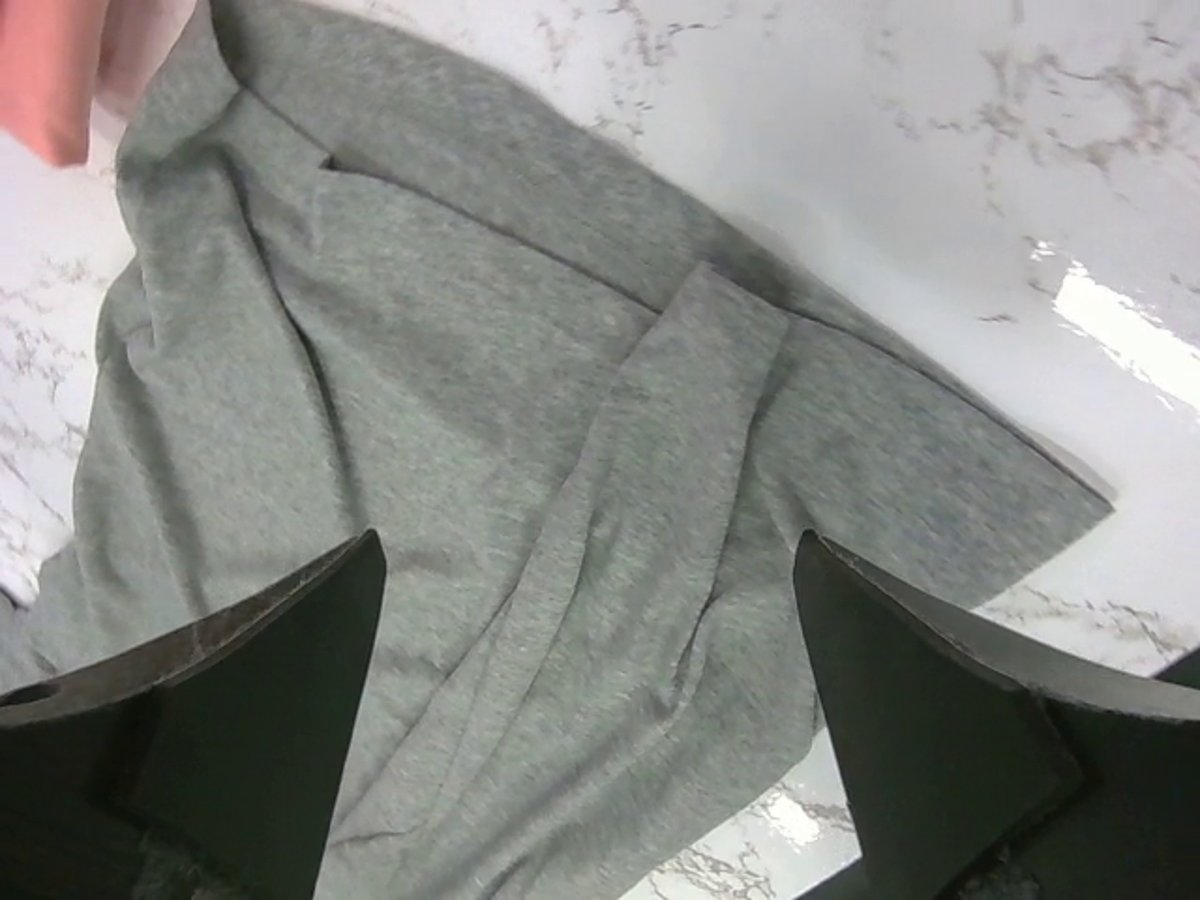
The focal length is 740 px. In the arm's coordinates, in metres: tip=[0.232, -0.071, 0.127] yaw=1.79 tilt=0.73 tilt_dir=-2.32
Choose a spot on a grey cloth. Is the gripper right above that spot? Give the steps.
Grey cloth: at (409, 310)
Going straight down, the gripper lands at: (743, 429)
Gap right in the image ≈ -0.138 m
Gap up in the image ≈ 0.034 m
Image right, in the arm's axes = (cos(yaw), sin(yaw)) = (cos(1.79), sin(1.79)) = (-0.217, 0.976)
Image up, in the arm's axes = (-sin(yaw), cos(yaw)) = (-0.976, -0.217)
Move = gap right · image right + gap up · image up = -0.138 · (-0.217, 0.976) + 0.034 · (-0.976, -0.217) = (-0.003, -0.142) m
New position = tip + move = (0.232, -0.071) + (-0.003, -0.142) = (0.229, -0.213) m
Length of the move = √((-0.003)² + (-0.142)²) = 0.142 m
Lined up (within 0.02 m)? 0.142 ≥ 0.02, so no
